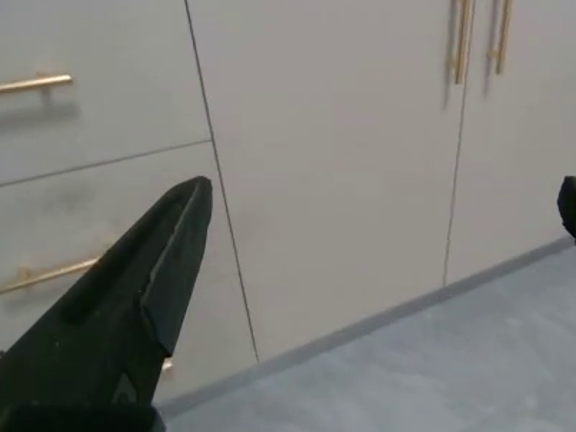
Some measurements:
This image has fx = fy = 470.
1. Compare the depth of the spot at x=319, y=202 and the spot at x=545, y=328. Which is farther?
the spot at x=545, y=328
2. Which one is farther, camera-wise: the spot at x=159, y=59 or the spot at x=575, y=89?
the spot at x=575, y=89
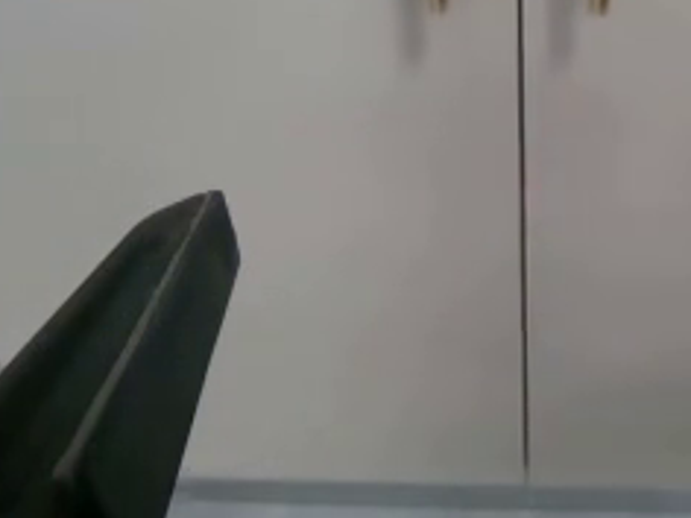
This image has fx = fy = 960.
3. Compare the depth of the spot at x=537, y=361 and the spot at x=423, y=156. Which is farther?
the spot at x=537, y=361
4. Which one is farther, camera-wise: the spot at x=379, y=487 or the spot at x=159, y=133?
the spot at x=379, y=487
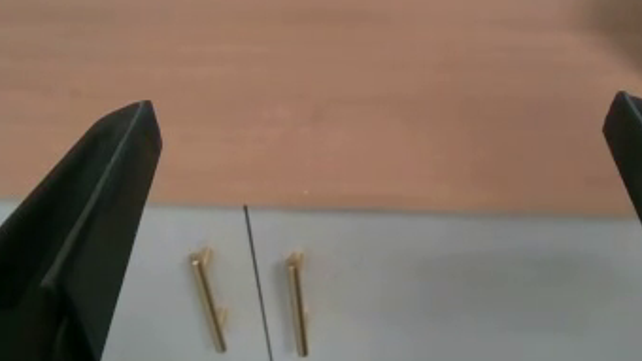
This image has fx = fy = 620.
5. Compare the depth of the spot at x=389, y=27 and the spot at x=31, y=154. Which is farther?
the spot at x=389, y=27
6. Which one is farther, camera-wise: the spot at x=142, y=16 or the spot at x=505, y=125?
the spot at x=142, y=16
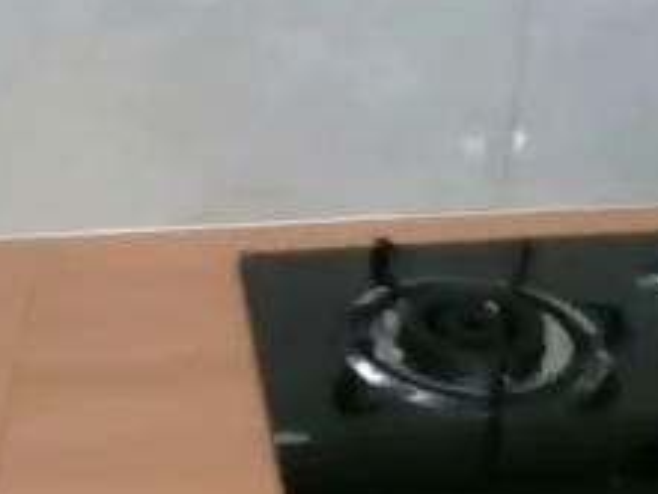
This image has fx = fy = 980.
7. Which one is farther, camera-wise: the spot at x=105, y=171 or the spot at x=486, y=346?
the spot at x=105, y=171
